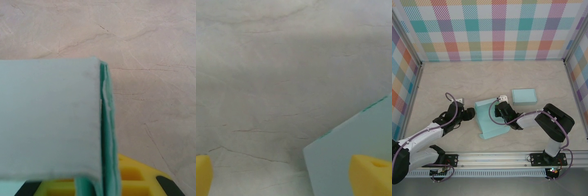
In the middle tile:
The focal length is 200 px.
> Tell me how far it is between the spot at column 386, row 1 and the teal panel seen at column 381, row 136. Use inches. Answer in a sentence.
The estimated distance from the teal panel seen at column 381, row 136 to the spot at column 386, row 1 is 11.1 inches.
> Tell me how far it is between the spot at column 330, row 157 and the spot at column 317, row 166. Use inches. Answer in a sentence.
The estimated distance from the spot at column 317, row 166 to the spot at column 330, row 157 is 0.8 inches.
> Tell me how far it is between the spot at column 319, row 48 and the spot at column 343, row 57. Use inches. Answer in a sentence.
The estimated distance from the spot at column 343, row 57 to the spot at column 319, row 48 is 1.3 inches.
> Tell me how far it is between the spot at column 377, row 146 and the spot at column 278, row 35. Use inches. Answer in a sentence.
The estimated distance from the spot at column 278, row 35 to the spot at column 377, row 146 is 6.0 inches.
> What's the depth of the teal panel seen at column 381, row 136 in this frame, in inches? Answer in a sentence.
The range from the camera to the teal panel seen at column 381, row 136 is 3.7 inches.
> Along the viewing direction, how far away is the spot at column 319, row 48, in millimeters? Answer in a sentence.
The camera sees the spot at column 319, row 48 at a depth of 223 millimeters.
